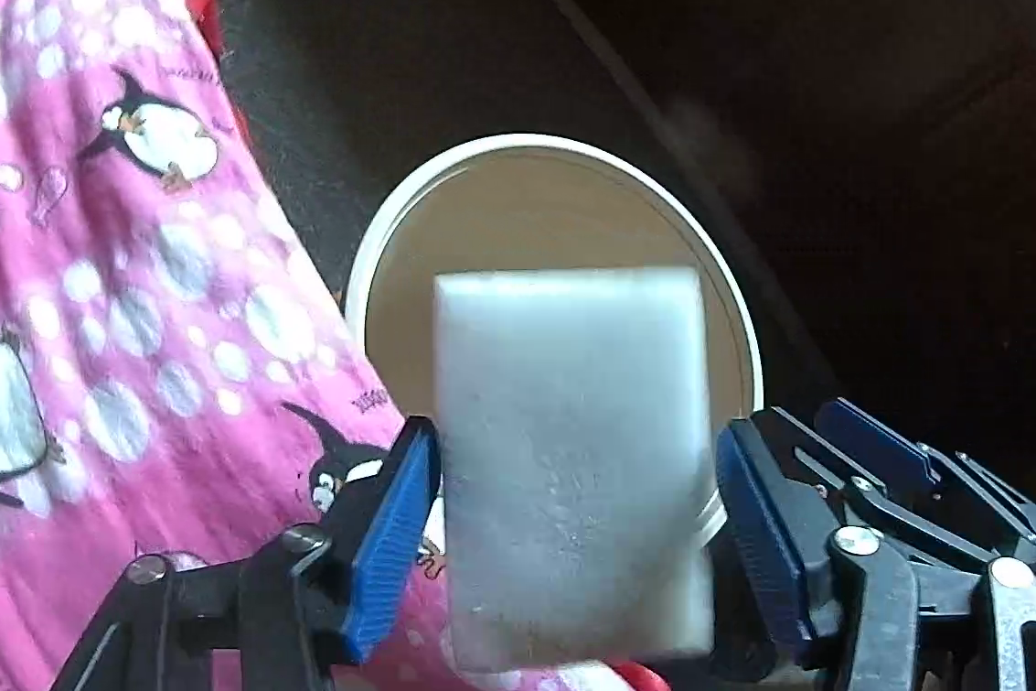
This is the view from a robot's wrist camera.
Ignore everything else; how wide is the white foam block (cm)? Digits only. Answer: 5.4
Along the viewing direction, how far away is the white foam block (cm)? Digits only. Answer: 11.0
